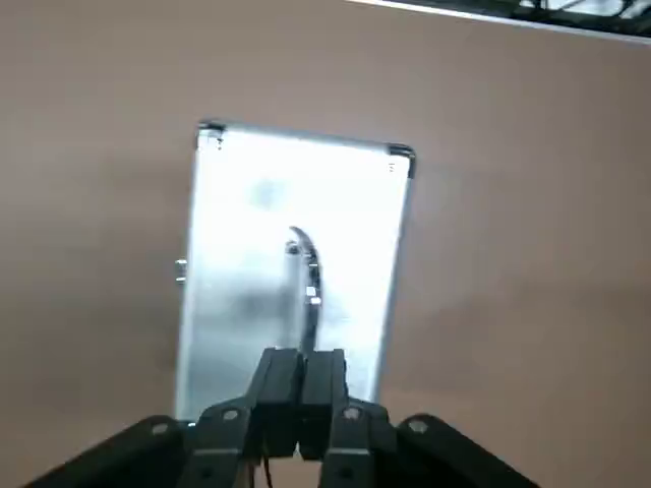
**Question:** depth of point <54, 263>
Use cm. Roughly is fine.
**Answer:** 44 cm.

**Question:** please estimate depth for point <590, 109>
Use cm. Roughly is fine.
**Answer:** Looks like 44 cm.

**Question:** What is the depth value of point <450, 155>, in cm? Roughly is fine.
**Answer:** Point <450, 155> sits about 44 cm away.

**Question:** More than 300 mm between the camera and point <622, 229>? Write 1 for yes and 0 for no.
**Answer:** 1

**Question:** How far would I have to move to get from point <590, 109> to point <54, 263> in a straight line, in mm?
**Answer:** 623 mm

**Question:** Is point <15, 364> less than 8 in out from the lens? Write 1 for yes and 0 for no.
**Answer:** 0

